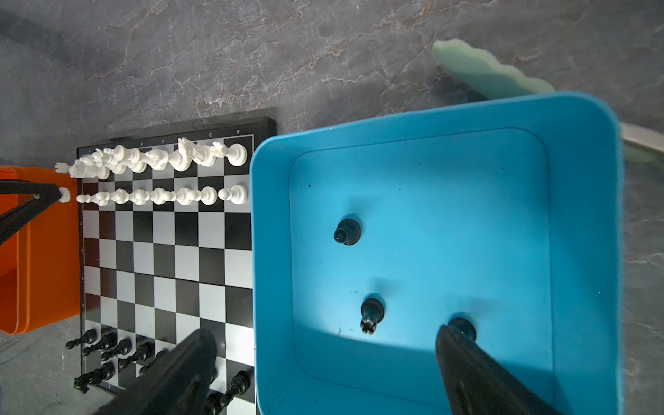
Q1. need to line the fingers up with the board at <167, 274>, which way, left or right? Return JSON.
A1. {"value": "left"}

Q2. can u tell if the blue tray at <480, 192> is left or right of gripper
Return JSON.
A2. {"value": "right"}

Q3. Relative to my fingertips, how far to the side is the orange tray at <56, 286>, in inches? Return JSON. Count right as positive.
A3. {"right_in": -12.9}

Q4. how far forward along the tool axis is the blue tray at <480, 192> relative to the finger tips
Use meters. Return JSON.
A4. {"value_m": 0.081}

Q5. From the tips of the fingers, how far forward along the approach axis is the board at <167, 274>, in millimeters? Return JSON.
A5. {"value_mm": 124}

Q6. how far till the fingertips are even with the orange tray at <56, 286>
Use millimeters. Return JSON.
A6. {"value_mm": 155}

